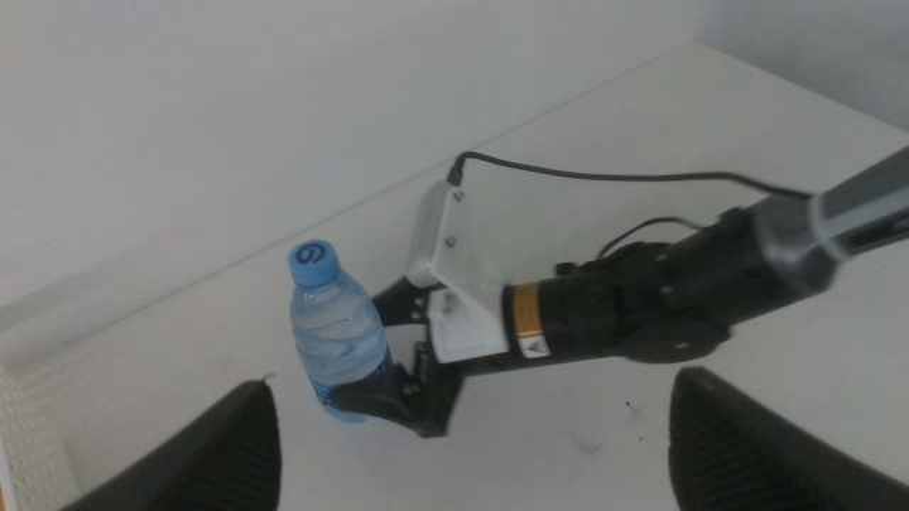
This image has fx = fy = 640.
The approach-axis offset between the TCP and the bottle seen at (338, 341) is 287 millimeters.
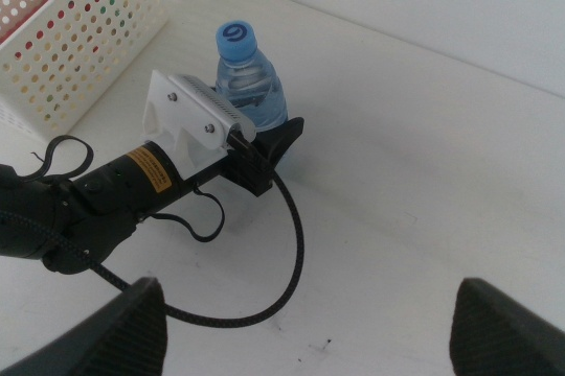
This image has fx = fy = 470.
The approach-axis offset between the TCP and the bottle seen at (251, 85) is 314 millimeters.
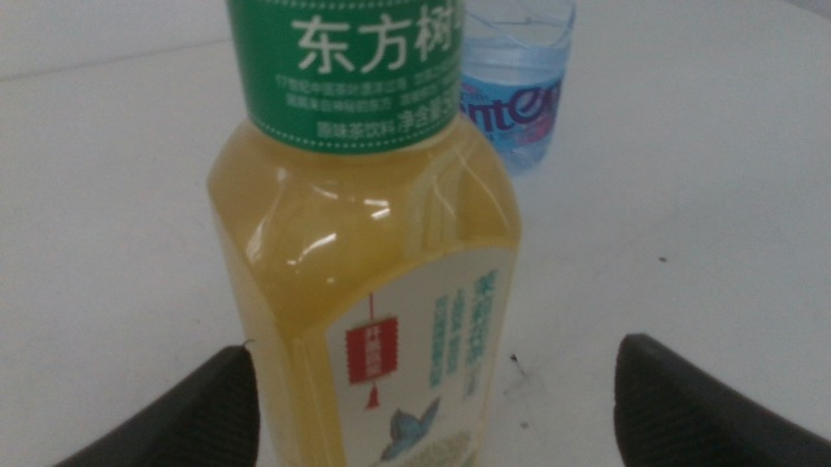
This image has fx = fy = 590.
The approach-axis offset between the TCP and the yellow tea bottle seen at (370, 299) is 19 millimeters.
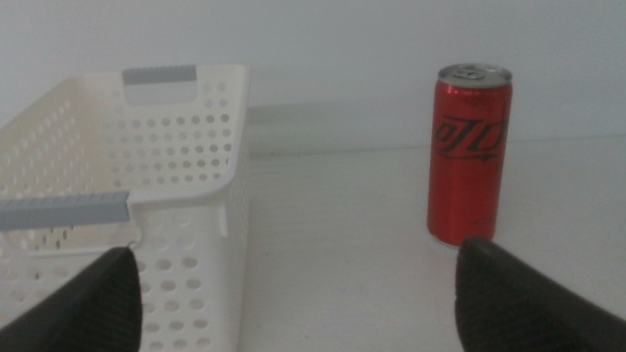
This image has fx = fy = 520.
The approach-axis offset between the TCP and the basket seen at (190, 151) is 400 millimeters.
